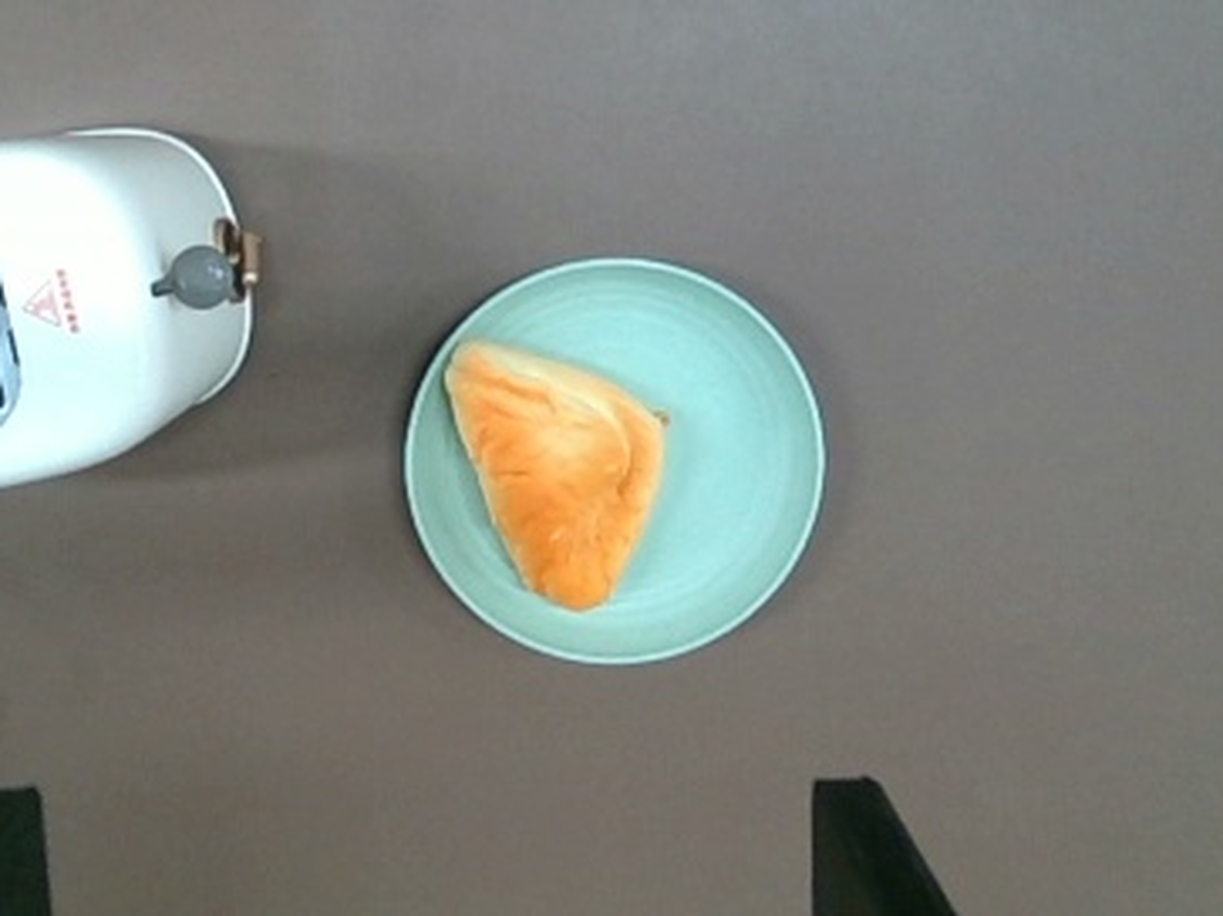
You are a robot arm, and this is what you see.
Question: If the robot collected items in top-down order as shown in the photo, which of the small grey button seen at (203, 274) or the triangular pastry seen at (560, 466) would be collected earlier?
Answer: the small grey button

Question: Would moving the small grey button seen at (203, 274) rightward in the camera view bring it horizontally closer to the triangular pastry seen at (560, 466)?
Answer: yes

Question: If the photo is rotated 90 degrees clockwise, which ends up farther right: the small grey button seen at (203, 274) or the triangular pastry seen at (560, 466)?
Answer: the small grey button

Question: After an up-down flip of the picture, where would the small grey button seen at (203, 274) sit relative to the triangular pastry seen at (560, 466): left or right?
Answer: left

